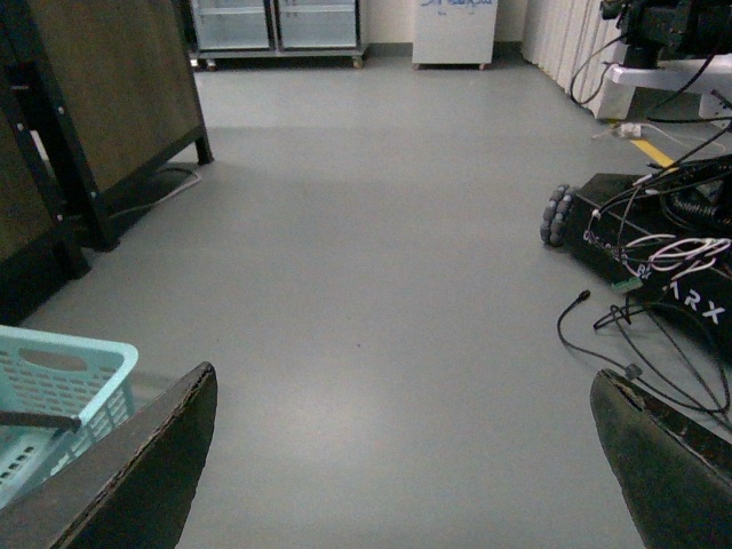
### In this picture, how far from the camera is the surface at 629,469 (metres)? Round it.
Approx. 0.09 meters.

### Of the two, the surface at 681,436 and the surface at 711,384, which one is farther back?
The surface at 711,384.

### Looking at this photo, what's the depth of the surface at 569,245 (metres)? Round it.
Approx. 1.06 meters.

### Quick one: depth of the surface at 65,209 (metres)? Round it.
Approx. 1.12 meters.

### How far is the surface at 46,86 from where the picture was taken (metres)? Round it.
Approx. 0.98 meters.

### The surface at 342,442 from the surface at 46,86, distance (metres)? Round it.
Approx. 0.98 meters.

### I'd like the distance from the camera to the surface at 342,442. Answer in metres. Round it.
Approx. 0.69 meters.

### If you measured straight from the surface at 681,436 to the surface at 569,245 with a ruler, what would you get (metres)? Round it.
Approx. 1.08 meters.

